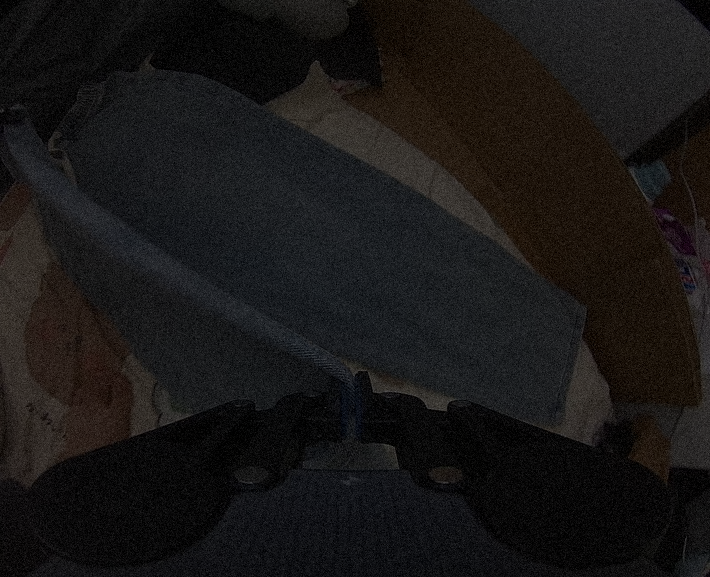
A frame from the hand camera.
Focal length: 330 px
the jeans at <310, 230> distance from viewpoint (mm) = 394
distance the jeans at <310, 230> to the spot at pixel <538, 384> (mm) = 377
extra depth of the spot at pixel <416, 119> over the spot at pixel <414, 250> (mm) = 89
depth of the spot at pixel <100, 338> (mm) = 310
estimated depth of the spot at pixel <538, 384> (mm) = 411
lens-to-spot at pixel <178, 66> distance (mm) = 362
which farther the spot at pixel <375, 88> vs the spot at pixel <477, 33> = spot at pixel <375, 88>
